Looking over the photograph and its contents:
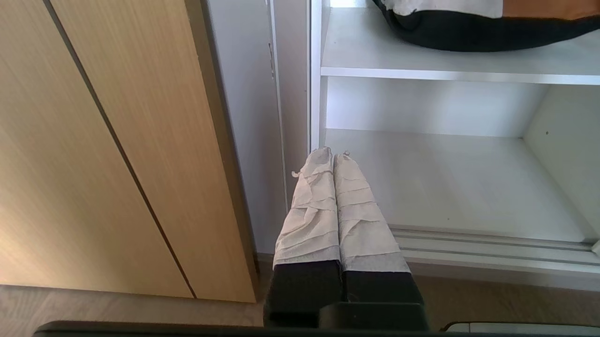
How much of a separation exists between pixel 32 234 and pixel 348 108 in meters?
0.926

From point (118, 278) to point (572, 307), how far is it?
44.23 inches

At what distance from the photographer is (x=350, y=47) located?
0.652m

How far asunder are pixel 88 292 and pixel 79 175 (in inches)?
18.68

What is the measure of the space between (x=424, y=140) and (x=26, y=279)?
1.251m

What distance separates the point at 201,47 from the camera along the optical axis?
1.214ft

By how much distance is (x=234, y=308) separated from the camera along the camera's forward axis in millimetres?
769

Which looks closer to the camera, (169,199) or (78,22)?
(78,22)

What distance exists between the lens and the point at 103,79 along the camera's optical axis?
392 millimetres

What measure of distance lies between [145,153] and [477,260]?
2.660ft

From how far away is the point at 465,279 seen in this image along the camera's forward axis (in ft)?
2.650

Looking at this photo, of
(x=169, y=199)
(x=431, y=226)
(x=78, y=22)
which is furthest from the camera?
(x=431, y=226)

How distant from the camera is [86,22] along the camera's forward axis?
0.348 m

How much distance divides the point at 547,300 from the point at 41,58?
1.119m

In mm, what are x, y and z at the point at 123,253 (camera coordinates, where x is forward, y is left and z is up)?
(673, 384, -177)

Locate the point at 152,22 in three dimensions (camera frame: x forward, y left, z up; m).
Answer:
(0.340, 0.163, 0.167)

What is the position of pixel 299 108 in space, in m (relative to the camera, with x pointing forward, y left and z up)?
(0.532, 0.000, 0.112)

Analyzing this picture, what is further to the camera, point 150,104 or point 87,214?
point 87,214

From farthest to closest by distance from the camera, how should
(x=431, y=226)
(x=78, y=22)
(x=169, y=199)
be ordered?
(x=431, y=226) > (x=169, y=199) > (x=78, y=22)

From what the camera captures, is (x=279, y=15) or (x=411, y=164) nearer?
(x=279, y=15)

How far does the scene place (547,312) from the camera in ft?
2.438

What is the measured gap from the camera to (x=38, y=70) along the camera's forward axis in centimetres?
39.3

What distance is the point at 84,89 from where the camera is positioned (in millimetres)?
405
